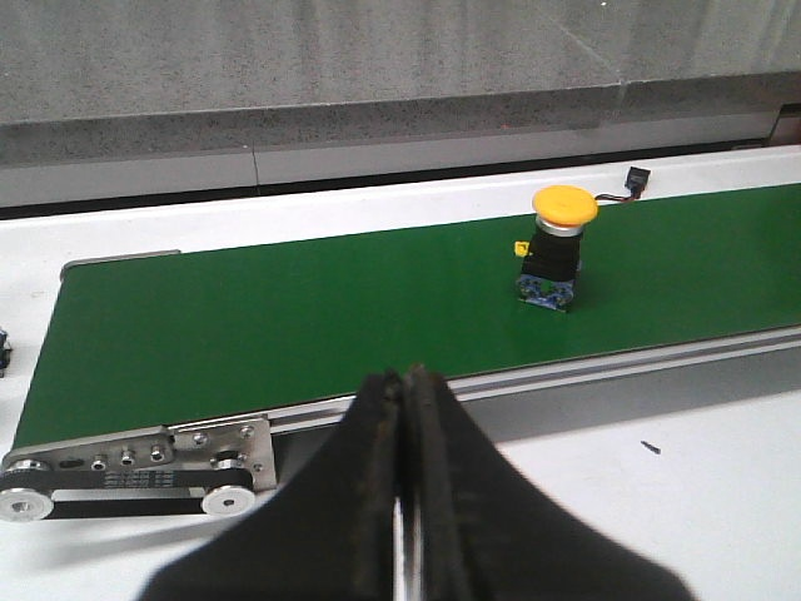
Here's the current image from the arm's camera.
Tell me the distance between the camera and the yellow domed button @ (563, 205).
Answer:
It's roughly 364 mm from the lens.
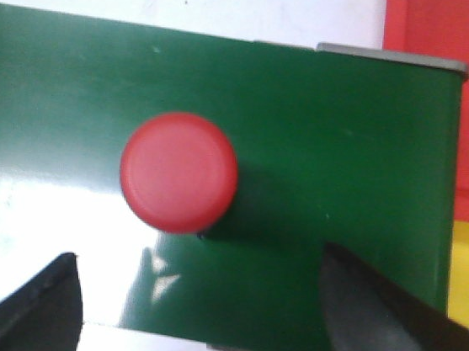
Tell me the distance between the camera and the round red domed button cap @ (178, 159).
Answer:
It's roughly 119 mm from the lens.
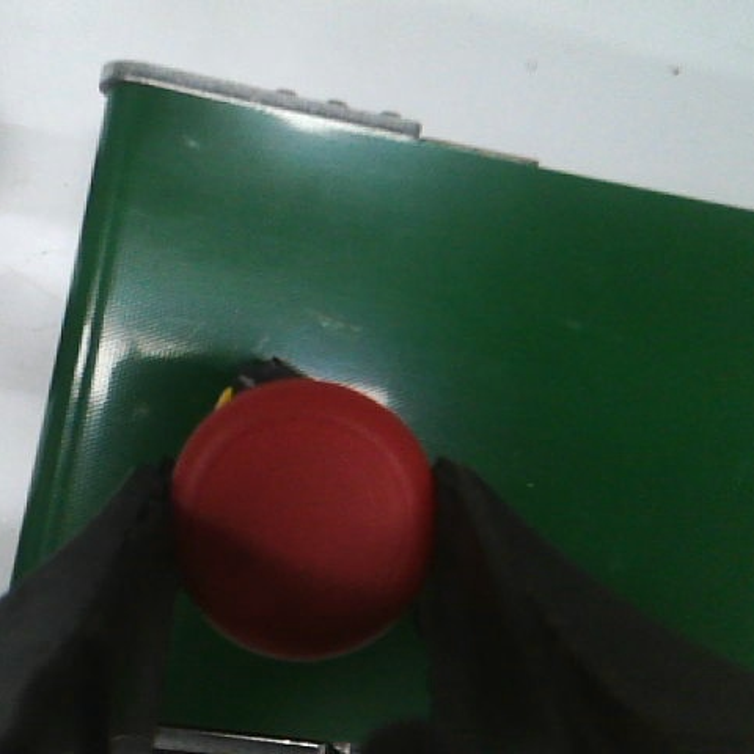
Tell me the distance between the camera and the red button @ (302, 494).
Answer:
It's roughly 112 mm from the lens.
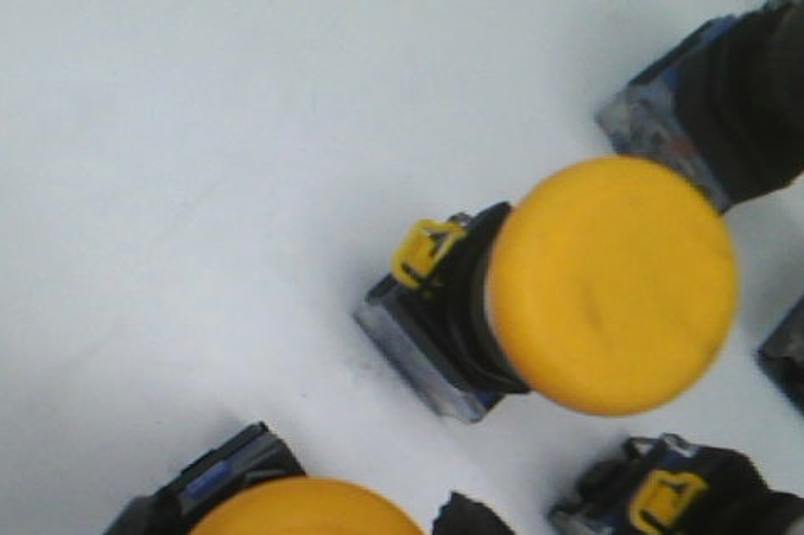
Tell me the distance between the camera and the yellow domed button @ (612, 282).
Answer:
It's roughly 119 mm from the lens.
